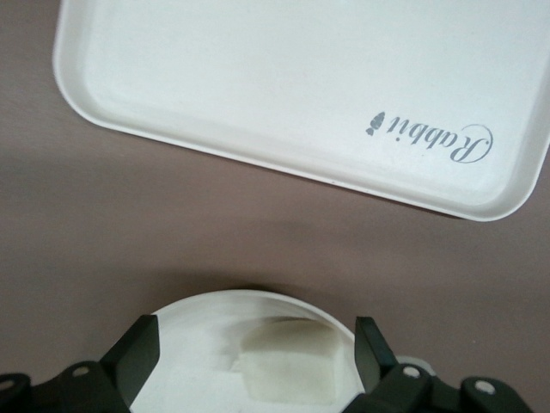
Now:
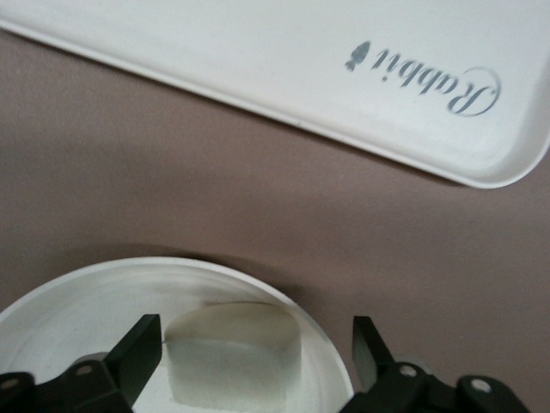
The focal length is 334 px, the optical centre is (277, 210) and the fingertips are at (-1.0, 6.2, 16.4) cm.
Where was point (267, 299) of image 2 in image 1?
[313, 317]
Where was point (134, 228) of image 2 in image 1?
[207, 266]
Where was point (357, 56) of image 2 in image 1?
[375, 124]
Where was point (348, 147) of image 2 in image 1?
[371, 196]
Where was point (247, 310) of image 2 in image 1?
[300, 326]
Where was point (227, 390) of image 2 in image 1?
[290, 388]
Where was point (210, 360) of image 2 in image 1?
[277, 367]
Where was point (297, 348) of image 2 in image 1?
[340, 354]
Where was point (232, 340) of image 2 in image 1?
[292, 350]
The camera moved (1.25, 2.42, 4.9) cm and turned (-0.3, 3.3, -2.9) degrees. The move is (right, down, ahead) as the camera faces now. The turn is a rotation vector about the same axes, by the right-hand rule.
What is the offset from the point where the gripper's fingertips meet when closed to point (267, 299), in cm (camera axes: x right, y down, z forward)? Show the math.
In image 1: (313, 317)
Lens distortion: small
With the camera's turn undone = (313, 317) rotated by (0.3, -3.3, 2.9) degrees = (288, 316)
Parallax in x = 288 − 267 = 21 px
Pixels from centre = 288 − 277 = 11 px
Depth = (focal length × move right − pixels from centre × move ahead) / parallax = (334 × 1.25 − 11 × 4.9) / 21 = (417.5 − 53.9) / 21 = 363.6 / 21 = 17.3 cm
Right of the camera = (x − centre x) × depth / focal length = (267 − 277) × 17.3 / 334 = -0.5 cm
Down from the camera = (y − centre y) × depth / focal length = (299 − 210) × 17.3 / 334 = 4.6 cm
From the fingertips = (right, down, depth) − fingertips = (-0.5, 4.6, 17.3) − (-1.0, 6.2, 16.4) = (0.5, -1.6, 0.9) cm
Would closing now pinch that exact spot? maybe
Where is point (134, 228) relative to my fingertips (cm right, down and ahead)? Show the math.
In image 1: (207, 266)
Lens distortion: small
With the camera's turn undone = (207, 266) rotated by (0.3, -3.3, 2.9) degrees = (184, 261)
Parallax in x = 184 − 134 = 50 px
Pixels from centre = 184 − 277 = -93 px
Depth = (focal length × move right − pixels from centre × move ahead) / parallax = (334 × 1.25 − (-93) × 4.9) / 50 = (417.5 − (-455.7)) / 50 = 873.2 / 50 = 17.5 cm
Right of the camera = (x − centre x) × depth / focal length = (134 − 277) × 17.5 / 334 = -7.5 cm
Down from the camera = (y − centre y) × depth / focal length = (228 − 210) × 17.5 / 334 = 0.9 cm
From the fingertips = (right, down, depth) − fingertips = (-7.5, 0.9, 17.5) − (-1.0, 6.2, 16.4) = (-6.5, -5.3, 1.1) cm
Would closing now pinch that exact spot? no
